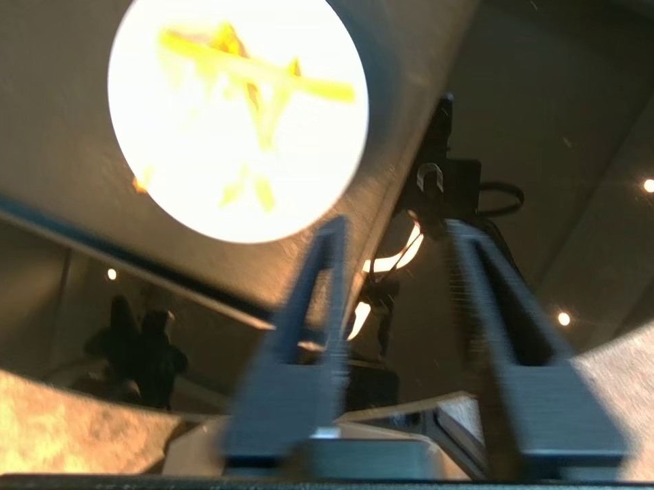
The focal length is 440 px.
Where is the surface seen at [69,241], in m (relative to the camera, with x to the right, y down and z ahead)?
(-0.161, -0.002, 0.291)

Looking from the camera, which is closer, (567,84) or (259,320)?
(567,84)

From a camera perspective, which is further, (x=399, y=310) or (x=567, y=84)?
(x=399, y=310)

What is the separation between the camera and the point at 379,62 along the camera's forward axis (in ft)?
0.730

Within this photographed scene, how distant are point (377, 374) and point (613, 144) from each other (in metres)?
0.183

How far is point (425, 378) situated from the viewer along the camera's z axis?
265mm

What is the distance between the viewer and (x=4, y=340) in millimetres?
326

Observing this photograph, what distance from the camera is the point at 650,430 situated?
2.244 ft

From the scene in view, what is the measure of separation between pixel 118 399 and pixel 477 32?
1.059ft

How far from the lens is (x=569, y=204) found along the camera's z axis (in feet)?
0.729

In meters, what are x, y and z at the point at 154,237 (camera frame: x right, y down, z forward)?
(-0.105, -0.004, 0.280)

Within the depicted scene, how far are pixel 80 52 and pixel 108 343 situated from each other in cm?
18.1

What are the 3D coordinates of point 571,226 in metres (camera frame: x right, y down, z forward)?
(0.131, -0.010, 0.225)

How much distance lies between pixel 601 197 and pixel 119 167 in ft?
0.895

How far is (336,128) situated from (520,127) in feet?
0.311

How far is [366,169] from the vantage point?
0.777ft

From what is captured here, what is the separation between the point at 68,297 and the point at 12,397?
928mm

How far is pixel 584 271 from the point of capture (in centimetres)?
22.9

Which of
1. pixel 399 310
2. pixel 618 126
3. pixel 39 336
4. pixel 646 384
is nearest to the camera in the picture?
pixel 618 126

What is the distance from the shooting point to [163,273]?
0.286 meters

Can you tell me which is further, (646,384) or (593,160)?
(646,384)

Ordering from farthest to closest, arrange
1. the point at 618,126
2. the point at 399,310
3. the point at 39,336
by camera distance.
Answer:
the point at 39,336
the point at 399,310
the point at 618,126

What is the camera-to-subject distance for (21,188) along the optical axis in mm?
290
